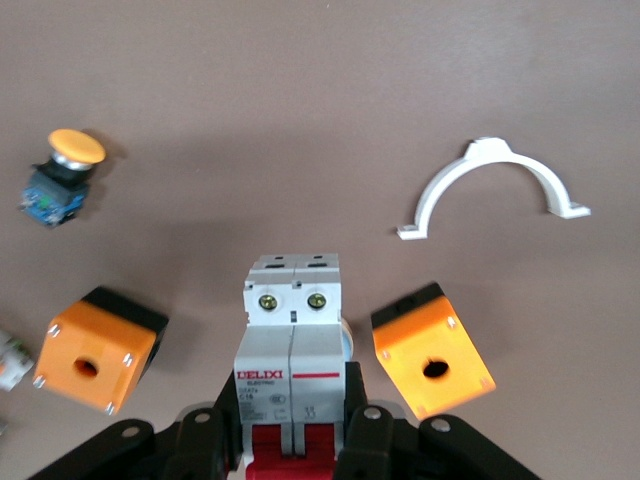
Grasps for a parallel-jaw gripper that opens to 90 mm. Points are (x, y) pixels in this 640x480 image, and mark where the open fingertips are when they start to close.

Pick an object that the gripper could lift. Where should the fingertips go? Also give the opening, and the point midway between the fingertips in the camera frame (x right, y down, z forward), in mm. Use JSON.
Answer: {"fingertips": [[371, 349], [467, 311]], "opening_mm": 90, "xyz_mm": [84, 78, 336]}

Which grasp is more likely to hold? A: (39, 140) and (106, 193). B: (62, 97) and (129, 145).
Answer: A

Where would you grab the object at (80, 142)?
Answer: [[36, 153], [99, 197]]

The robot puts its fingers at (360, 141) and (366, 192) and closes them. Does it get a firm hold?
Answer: No

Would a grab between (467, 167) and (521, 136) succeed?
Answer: No

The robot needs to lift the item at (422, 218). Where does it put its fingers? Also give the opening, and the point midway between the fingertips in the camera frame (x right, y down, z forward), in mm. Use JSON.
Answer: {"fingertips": [[484, 123], [485, 175]], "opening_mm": 42, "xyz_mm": [132, -74, 312]}

